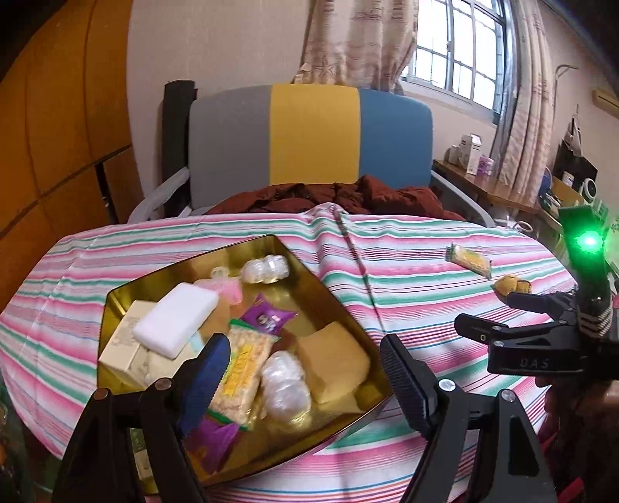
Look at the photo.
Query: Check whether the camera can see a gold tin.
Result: Yep
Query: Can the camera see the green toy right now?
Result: Nope
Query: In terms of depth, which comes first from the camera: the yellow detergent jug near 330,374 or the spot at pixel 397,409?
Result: There isn't a yellow detergent jug in this view.
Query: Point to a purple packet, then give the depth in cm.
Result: 215,440, 15.1 cm
